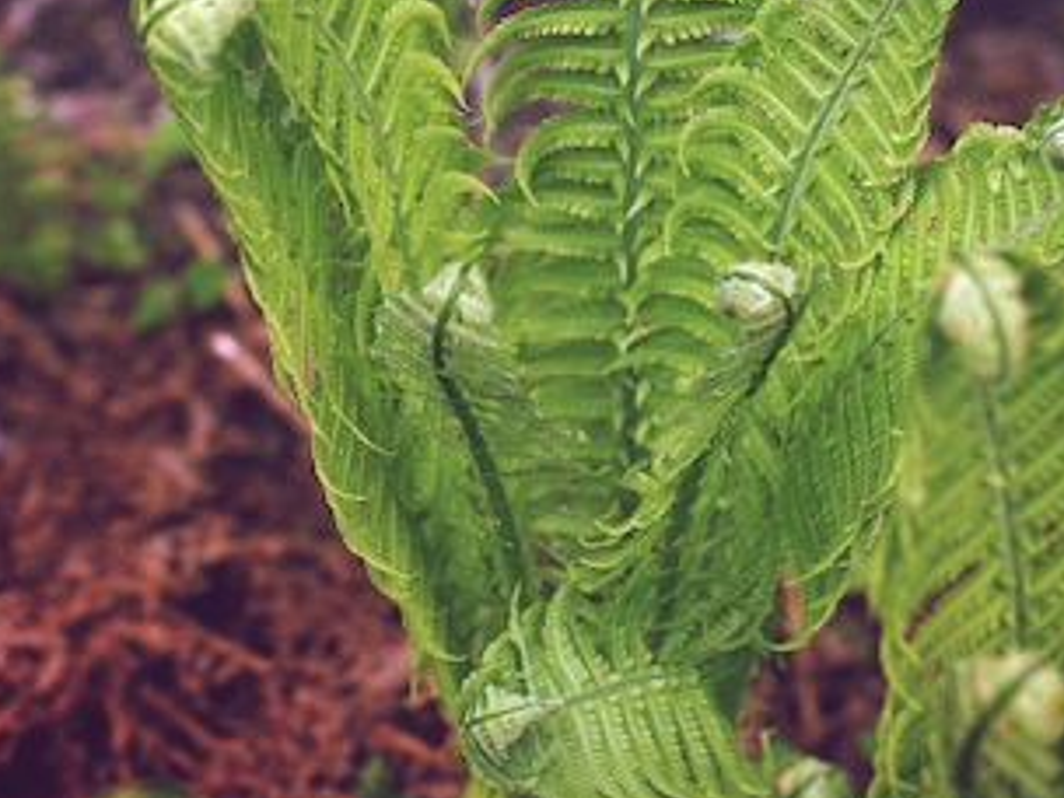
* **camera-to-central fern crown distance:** 0.893 meters
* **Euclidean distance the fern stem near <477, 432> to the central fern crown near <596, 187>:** 0.123 meters
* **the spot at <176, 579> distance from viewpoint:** 1.107 meters
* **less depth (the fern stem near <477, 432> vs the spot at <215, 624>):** The fern stem near <477, 432>
